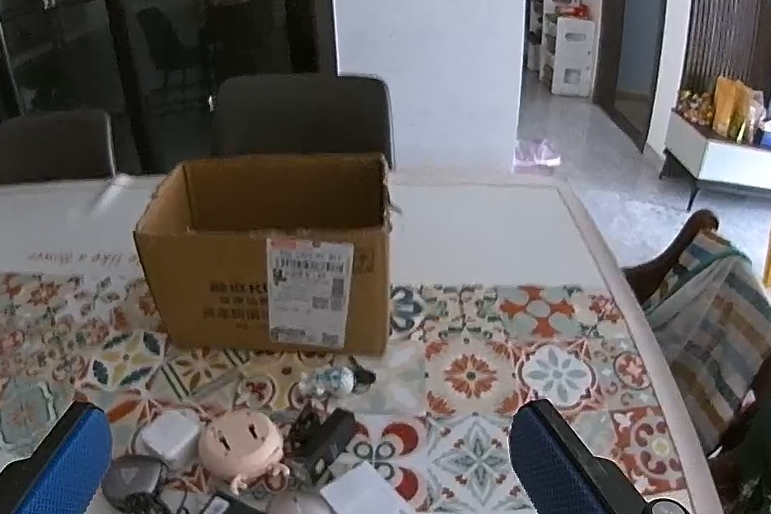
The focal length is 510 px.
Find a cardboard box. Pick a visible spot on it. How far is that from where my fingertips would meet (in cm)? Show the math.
Where the fingertips would meet: pixel (314, 405), depth ≈ 12.9 cm
Cardboard box: pixel (268, 252), depth ≈ 43.5 cm
Ahead = object depth − fingertip depth = 43.5 − 12.9 = 30.6 cm
Right of the fingertips ≈ -3.7 cm
Down from the fingertips ≈ -4.7 cm
Distance = √(ahead² + right² + down²) = √(30.6² + (-3.7)² + (-4.7)²) = 31.2 cm
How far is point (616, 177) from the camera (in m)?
2.22
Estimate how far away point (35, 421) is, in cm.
44.7
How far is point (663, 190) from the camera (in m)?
2.09
